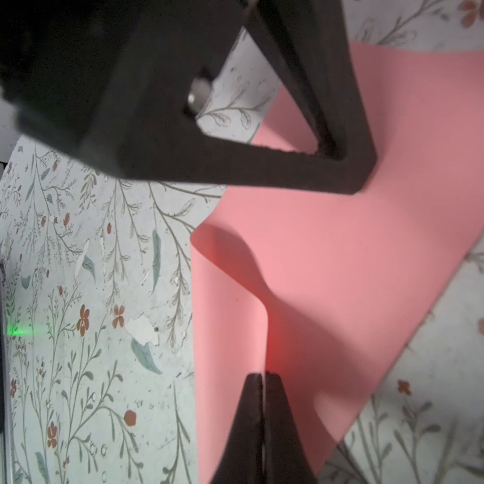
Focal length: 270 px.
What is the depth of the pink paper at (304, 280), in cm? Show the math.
Physical size ≈ 16.9 cm
Edges: (197, 438), (460, 53)
Apparent size = √((460 − 197)² + (438 − 53)²) = 466 px
Distance from the camera = focal length × physical size / apparent size = 270 × 16.9 / 466 = 9.8 cm
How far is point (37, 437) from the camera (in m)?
0.201
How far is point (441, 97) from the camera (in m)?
0.089
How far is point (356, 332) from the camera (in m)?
0.090
